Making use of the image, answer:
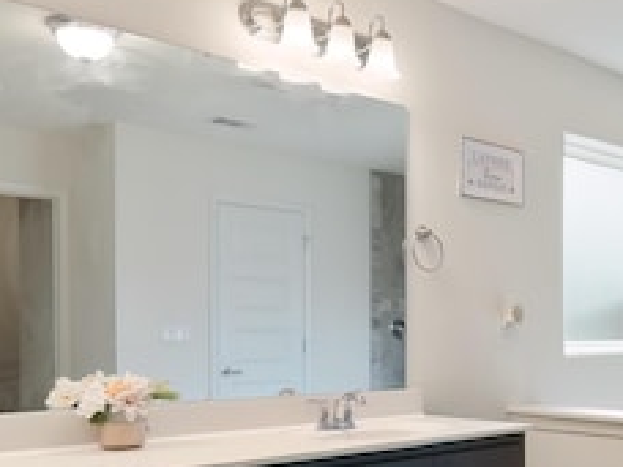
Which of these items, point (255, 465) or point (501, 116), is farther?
point (501, 116)

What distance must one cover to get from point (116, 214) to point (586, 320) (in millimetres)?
2389

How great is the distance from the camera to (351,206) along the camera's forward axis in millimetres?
2974

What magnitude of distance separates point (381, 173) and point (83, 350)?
46.8 inches

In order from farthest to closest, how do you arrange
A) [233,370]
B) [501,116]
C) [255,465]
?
[501,116] → [233,370] → [255,465]

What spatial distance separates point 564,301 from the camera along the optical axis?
374 cm

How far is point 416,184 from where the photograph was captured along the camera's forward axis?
3.13 metres

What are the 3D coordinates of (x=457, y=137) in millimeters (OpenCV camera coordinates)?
(574, -364, 3280)

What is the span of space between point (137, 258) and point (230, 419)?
555 millimetres

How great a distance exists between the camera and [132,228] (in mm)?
2518

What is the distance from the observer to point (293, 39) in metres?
2.81

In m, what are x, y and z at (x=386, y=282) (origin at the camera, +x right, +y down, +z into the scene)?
(0.27, 0.18, 3.00)

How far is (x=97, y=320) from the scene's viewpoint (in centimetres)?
243

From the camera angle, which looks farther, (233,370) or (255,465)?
(233,370)

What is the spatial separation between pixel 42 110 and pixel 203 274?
0.60 m

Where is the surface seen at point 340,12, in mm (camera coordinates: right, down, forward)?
(115, -716, 2909)

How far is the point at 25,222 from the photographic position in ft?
7.83

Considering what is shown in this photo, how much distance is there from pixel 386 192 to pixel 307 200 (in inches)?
12.5

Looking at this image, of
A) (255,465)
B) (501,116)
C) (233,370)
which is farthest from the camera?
(501,116)

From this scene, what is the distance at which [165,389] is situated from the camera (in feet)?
8.11

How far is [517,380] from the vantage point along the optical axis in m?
3.40

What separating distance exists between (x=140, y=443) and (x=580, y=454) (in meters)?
1.65
